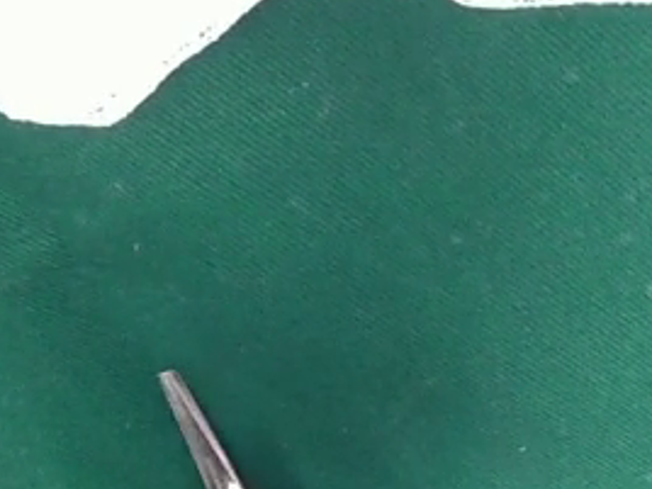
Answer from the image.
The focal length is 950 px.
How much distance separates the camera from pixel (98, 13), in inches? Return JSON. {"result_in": 4.0}
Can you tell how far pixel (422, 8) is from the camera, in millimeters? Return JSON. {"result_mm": 108}
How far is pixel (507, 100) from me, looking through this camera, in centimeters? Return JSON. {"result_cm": 11.3}
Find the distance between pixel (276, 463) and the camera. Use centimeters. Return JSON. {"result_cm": 13.4}
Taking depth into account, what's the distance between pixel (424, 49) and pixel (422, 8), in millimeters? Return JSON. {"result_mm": 4}
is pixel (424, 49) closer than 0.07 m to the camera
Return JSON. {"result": false}
